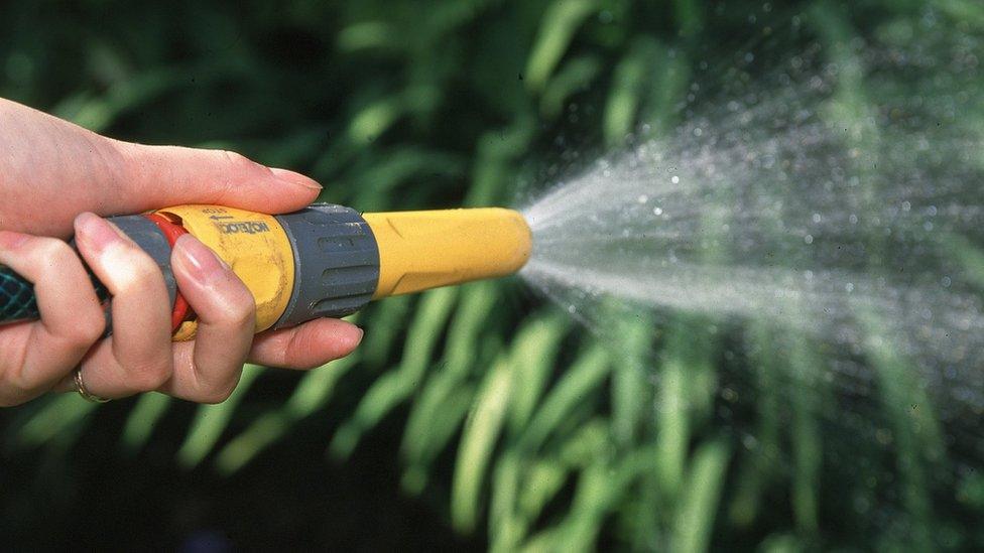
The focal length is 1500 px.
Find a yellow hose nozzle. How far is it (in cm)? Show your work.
Location: (335, 256)
Edge pixels: (133, 240), (528, 248)
Size in the image = √((528 - 133)² + (248 - 240)²) = 395 px
Real size ≈ 13.5 cm
Distance from the camera = focal length × real size / size in the image = 1500 × 13.5 / 395 = 51.3 cm
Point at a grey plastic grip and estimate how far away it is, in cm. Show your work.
Location: (329, 263)
Edge pixels: (322, 316), (337, 205)
Size in the image = √((337 - 322)² + (316 - 205)²) = 112 px
Real size ≈ 3.8 cm
Distance from the camera = focal length × real size / size in the image = 1500 × 3.8 / 112 = 50.9 cm
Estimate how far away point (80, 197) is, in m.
0.530
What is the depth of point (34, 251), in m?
0.463
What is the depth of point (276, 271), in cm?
49.2
